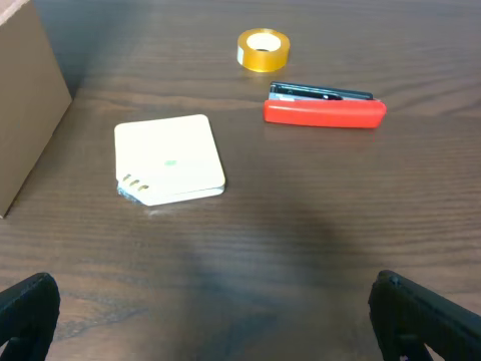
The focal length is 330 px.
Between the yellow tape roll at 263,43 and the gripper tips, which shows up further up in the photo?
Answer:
The yellow tape roll at 263,43
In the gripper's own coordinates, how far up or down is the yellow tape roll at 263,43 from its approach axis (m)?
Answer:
0.059 up
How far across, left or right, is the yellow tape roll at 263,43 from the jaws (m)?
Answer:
0.056 right
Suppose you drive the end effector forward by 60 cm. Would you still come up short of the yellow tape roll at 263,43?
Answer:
No
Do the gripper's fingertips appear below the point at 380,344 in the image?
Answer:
No
